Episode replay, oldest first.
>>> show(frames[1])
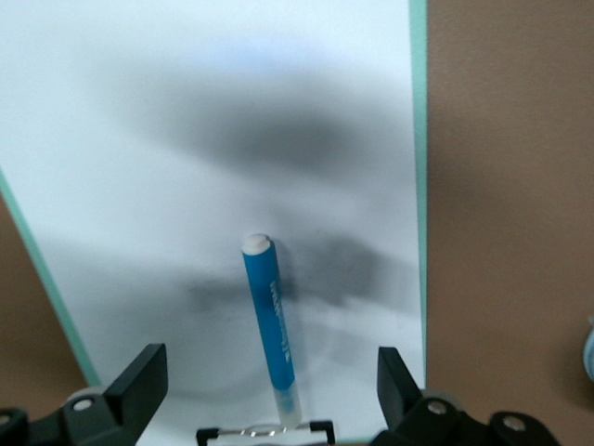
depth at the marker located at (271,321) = 19.9cm
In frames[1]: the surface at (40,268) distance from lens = 20.7cm
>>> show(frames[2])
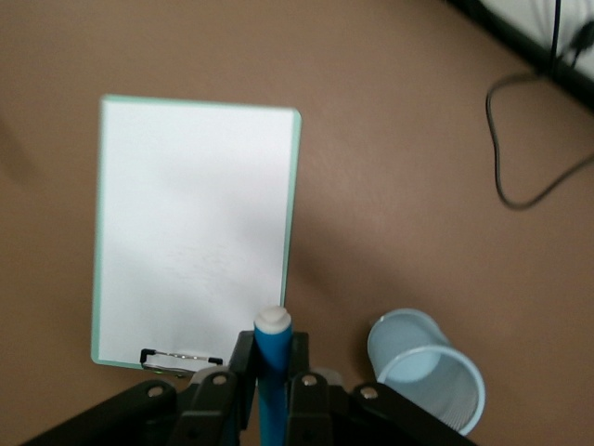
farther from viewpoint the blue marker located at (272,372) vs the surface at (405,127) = the surface at (405,127)
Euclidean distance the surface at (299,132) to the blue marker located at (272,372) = 28.4cm
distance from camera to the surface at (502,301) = 38.3cm
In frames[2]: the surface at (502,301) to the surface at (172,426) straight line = 37.9cm
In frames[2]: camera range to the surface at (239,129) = 38.9cm
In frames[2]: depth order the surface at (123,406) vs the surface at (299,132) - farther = the surface at (299,132)
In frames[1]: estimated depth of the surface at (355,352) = 22.4cm
